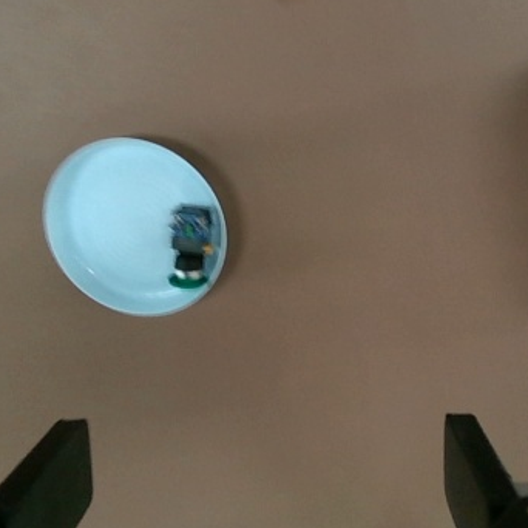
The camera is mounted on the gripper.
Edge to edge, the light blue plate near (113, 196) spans 18.9cm.
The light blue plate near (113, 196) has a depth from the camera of 60.2cm.
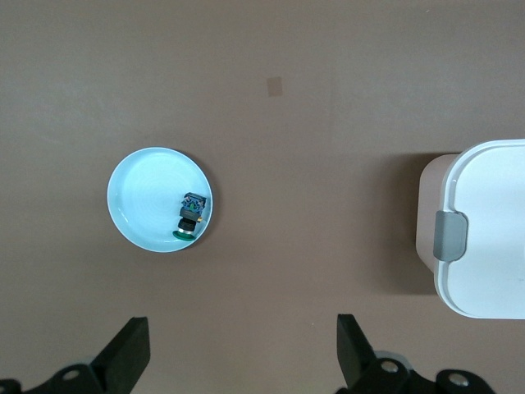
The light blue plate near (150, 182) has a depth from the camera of 56.0cm.
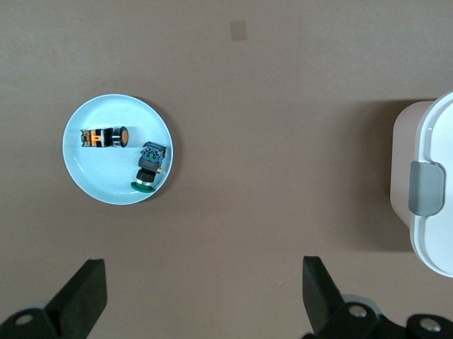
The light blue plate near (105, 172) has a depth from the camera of 56.8cm.
